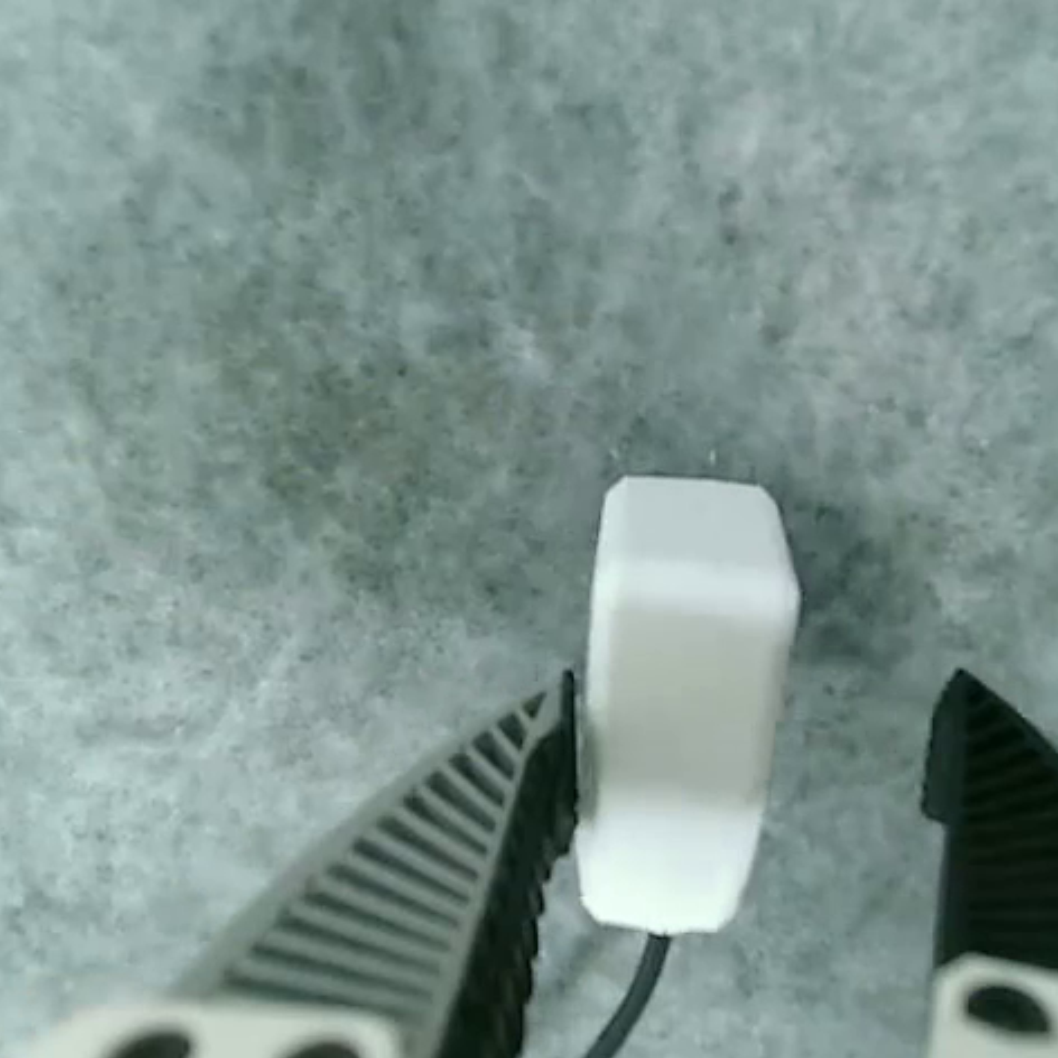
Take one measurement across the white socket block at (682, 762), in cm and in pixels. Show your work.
True span ≈ 5.3 cm
Opposite edges: (670, 936), (703, 480)
Span in pixels = √((703 − 670)² + (936 − 480)²) = 457 px
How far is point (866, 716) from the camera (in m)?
0.13
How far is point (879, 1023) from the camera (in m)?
0.15
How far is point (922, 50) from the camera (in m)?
0.10
